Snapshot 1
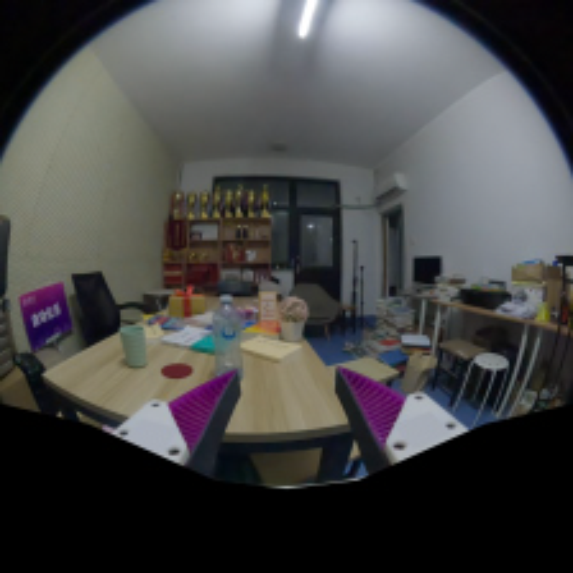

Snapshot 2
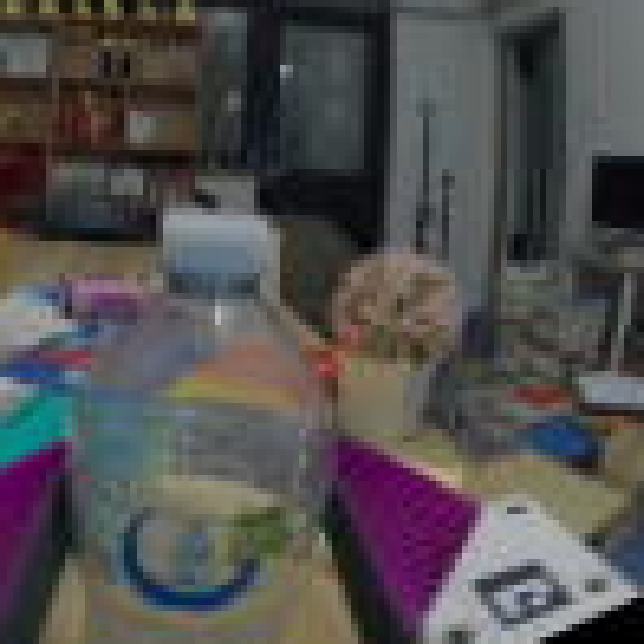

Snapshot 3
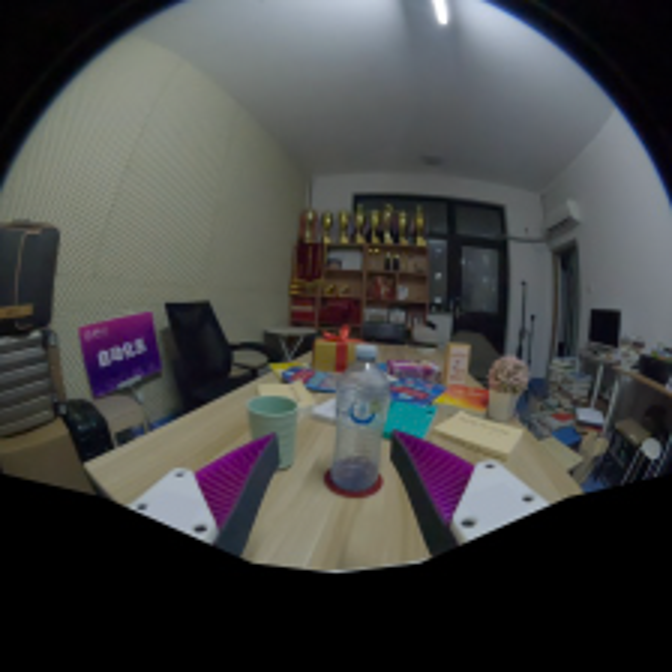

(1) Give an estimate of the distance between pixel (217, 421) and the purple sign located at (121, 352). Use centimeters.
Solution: 120 centimeters
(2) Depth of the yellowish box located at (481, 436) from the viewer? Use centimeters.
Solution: 47 centimeters
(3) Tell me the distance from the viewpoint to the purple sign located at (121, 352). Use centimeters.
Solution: 115 centimeters
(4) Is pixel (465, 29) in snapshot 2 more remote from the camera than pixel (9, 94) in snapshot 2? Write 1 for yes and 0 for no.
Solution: 1
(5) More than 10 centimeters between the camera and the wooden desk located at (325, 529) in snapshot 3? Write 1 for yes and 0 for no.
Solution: 1
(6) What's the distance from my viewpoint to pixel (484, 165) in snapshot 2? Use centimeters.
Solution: 394 centimeters
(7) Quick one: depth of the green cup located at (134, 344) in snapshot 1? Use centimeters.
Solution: 48 centimeters
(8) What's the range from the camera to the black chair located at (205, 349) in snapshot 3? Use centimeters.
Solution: 160 centimeters
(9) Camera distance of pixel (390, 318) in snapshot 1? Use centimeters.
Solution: 232 centimeters
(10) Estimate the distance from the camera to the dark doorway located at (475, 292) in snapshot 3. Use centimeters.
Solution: 335 centimeters
